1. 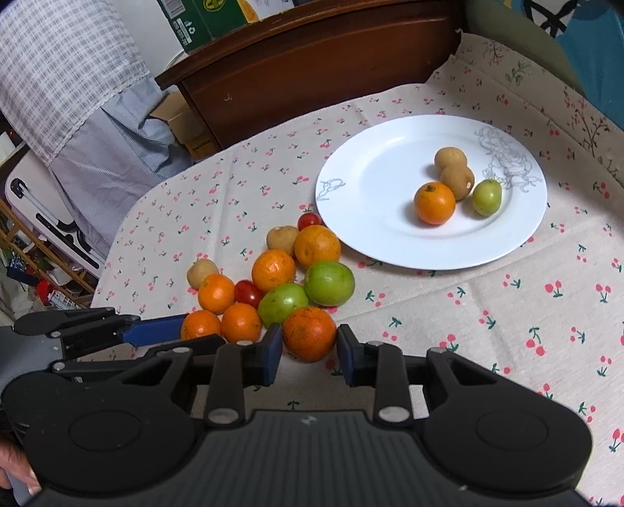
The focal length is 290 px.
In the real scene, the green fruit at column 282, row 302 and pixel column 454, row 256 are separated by 11.5cm, point to point.
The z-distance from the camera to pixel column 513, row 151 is 20.2cm.
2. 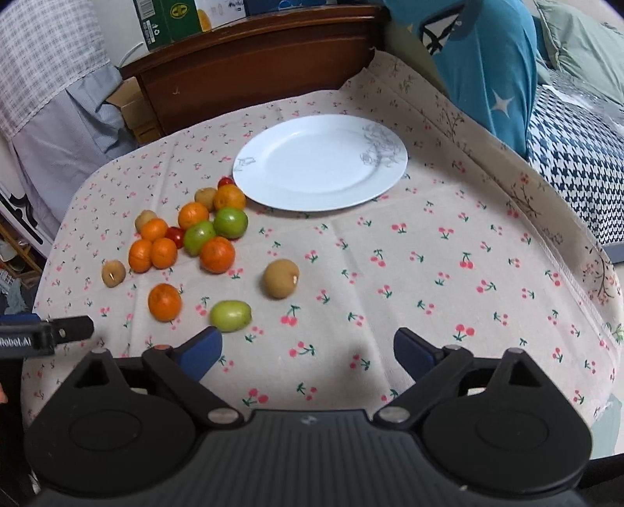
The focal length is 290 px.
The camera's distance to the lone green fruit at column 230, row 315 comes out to 20.3cm.
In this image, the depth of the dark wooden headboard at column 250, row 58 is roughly 41.0cm.
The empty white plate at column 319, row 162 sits 32.9cm from the camera.
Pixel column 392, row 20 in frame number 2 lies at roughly 33.1cm from the camera.
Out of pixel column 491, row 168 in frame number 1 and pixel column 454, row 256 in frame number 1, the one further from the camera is pixel column 491, row 168 in frame number 1.
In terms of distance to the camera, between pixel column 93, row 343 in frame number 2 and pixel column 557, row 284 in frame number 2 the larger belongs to pixel column 93, row 343 in frame number 2.
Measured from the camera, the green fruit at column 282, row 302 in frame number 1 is 18.6cm away.
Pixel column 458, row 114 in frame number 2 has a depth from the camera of 24.6cm.
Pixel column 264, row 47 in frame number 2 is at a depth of 39.5cm.
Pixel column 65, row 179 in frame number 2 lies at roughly 53.6cm from the camera.
